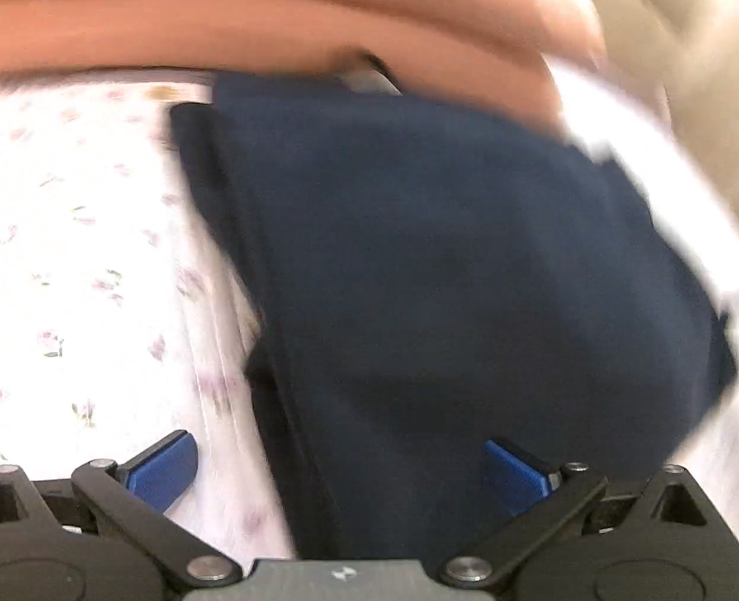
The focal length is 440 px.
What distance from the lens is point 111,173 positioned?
197 millimetres

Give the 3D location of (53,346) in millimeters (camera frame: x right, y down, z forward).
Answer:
(-122, 17, 138)

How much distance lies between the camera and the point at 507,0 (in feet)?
1.088

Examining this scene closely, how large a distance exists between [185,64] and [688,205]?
0.943 m

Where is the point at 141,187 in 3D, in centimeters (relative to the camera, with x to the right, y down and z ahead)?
(-11.5, -5.9, 19.9)

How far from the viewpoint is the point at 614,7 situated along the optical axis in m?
0.938

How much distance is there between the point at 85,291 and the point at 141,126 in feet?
0.410

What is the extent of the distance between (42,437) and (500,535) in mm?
150

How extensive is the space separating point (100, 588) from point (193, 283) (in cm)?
15.0

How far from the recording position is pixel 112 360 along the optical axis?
147 mm

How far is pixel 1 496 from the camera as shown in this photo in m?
0.061

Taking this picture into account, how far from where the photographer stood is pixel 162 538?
0.059m

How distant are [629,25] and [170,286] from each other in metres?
1.489

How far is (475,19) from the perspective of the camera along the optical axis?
0.343 m

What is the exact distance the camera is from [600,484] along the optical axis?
0.080 m

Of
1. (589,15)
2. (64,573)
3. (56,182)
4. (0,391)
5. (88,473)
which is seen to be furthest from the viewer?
(589,15)

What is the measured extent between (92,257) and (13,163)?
3.63 inches

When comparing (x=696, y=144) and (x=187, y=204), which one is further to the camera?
(x=696, y=144)

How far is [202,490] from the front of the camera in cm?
13.7

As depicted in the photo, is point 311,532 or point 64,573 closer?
point 64,573

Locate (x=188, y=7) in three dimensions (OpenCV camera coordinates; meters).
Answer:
(-0.127, -0.217, 0.251)

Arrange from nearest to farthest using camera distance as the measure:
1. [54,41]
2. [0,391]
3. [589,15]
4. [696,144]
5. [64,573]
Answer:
[64,573], [0,391], [54,41], [589,15], [696,144]

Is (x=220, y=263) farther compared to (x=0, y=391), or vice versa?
(x=220, y=263)
